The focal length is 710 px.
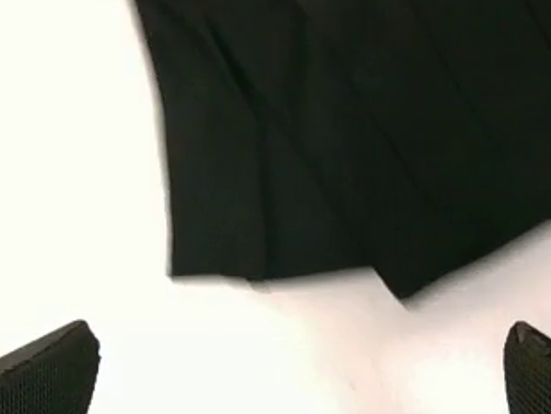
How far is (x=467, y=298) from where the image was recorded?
342 mm

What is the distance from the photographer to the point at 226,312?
350 millimetres

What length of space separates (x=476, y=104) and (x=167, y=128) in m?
0.145

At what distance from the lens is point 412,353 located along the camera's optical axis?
34.7cm

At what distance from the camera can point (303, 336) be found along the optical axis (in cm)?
34.9

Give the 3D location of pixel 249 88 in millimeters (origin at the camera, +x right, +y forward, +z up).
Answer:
(-11, 332, 54)

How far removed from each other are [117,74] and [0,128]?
0.203 feet

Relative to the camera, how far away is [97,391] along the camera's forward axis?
0.358m

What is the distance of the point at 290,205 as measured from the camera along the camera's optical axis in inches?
13.24

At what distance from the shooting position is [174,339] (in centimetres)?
35.3

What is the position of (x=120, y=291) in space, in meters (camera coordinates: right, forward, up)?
(-0.076, 0.352, -0.042)

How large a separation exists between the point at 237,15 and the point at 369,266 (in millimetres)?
132

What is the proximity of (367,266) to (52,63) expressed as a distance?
177 millimetres

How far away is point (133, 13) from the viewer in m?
0.338

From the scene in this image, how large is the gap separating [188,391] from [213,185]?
4.17 inches

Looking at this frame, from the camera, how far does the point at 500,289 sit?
0.341m

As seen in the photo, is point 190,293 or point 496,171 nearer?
point 496,171

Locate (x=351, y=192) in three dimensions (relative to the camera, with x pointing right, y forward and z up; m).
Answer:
(0.036, 0.332, 0.006)

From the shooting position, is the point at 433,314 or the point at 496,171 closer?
the point at 496,171

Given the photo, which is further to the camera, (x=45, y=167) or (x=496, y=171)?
(x=45, y=167)

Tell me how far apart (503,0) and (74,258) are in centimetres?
23.7
